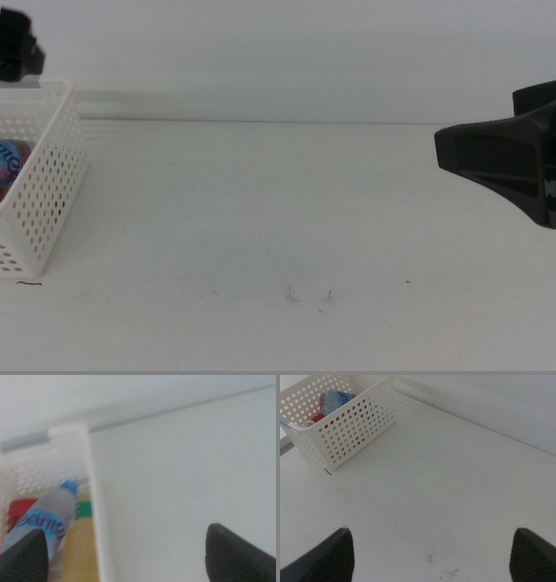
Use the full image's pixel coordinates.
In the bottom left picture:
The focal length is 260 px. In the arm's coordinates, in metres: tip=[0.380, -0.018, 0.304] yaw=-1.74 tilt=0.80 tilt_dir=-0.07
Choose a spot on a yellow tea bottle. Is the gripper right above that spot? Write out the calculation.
Yellow tea bottle: pixel (80, 547)
Spot straight below the gripper: (147, 580)
Offset right in the picture: about -0.086 m
Offset up in the picture: about 0.043 m
Picture right, in the arm's axes = (cos(yaw), sin(yaw)) = (cos(-1.74), sin(-1.74)) = (-0.168, -0.986)
Picture up, in the arm's axes = (-sin(yaw), cos(yaw)) = (0.986, -0.168)
Move = offset right * picture right + offset up * picture up = -0.086 * (-0.168, -0.986) + 0.043 * (0.986, -0.168) = (0.057, 0.078) m
Target = tip + move = (0.380, -0.018) + (0.057, 0.078) = (0.437, 0.060) m
Distance to move = sqrt(0.057^2 + 0.078^2) = 0.097 m
Lined up (within 0.02 m)? 0.097 >= 0.02, so no
